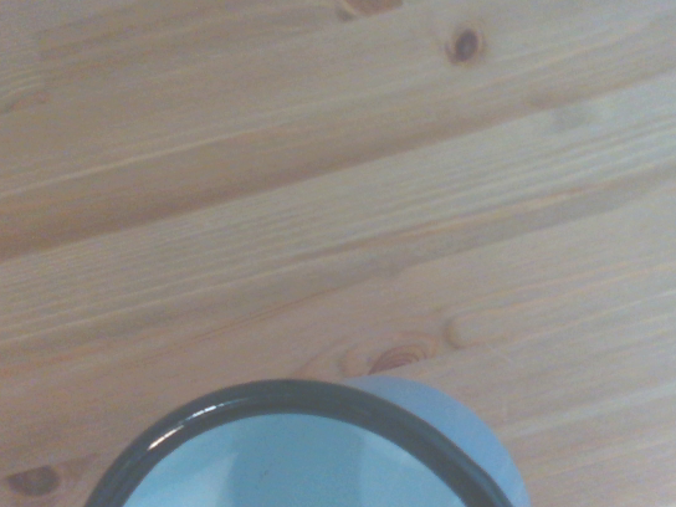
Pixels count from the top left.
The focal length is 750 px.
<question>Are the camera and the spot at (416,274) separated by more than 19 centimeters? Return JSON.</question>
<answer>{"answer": true}</answer>
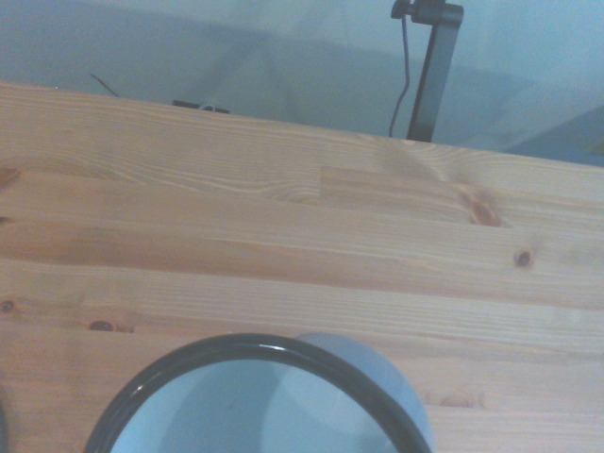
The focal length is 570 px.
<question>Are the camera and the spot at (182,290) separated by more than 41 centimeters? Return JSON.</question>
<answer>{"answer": true}</answer>
